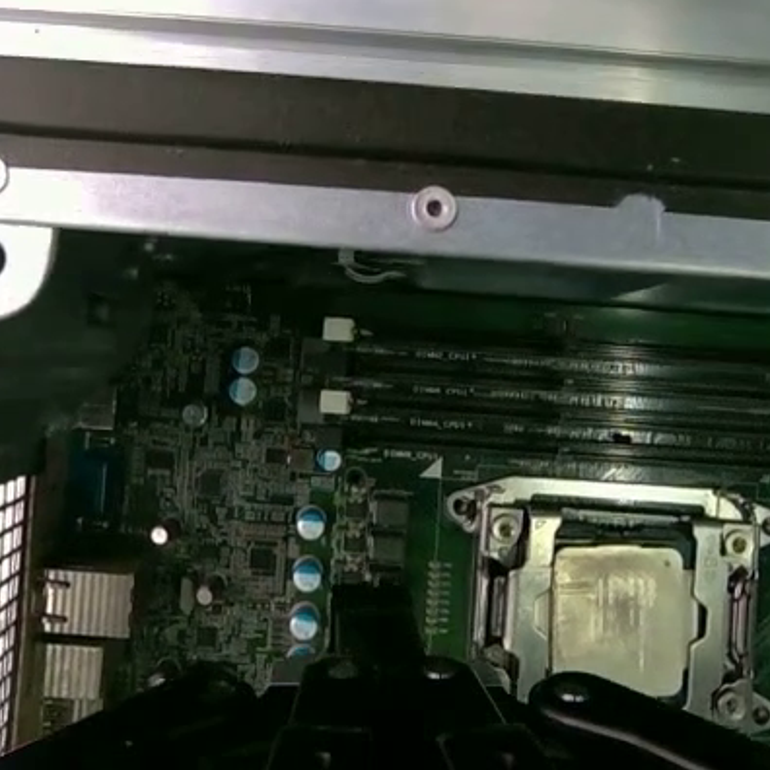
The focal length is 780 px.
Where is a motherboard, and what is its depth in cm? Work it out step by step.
Pixel: (708, 494)
Edge pixels: (496, 671), (526, 299)
Apparent span = √((526 - 496)² + (671 - 299)²) = 373 px
Actual span ≈ 10.9 cm
Depth = focal length × actual span / apparent span = 780 × 10.9 / 373 = 22.8 cm
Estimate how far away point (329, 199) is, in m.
0.085
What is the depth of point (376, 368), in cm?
22.9
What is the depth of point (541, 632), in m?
0.222
